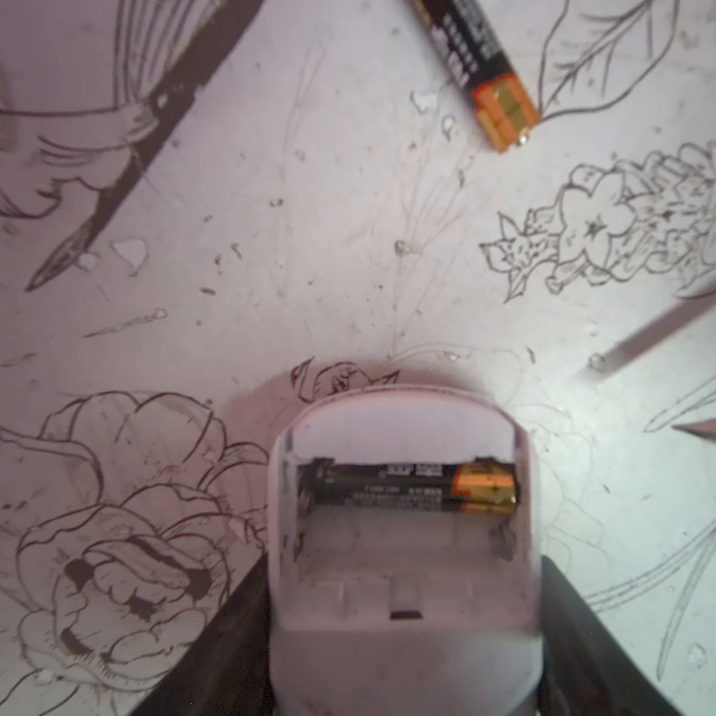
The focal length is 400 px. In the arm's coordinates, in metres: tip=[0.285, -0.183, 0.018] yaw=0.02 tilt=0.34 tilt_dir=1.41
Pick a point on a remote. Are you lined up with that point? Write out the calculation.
Remote: at (404, 625)
Where the gripper would land: (401, 582)
Gap right in the image: about -0.001 m
Gap up in the image: about 0.003 m
Image right, in the arm's axes = (cos(yaw), sin(yaw)) = (cos(0.02), sin(0.02)) = (1.000, 0.020)
Image up, in the arm's axes = (-sin(yaw), cos(yaw)) = (-0.020, 1.000)
Move = gap right * image right + gap up * image up = -0.001 * (1.000, 0.020) + 0.003 * (-0.020, 1.000) = (-0.001, 0.003) m
Target = tip + move = (0.285, -0.183) + (-0.001, 0.003) = (0.284, -0.180) m
Distance to move = sqrt((-0.001)^2 + 0.003^2) = 0.003 m
Lined up (within 0.02 m)? 0.003 < 0.02, so yes
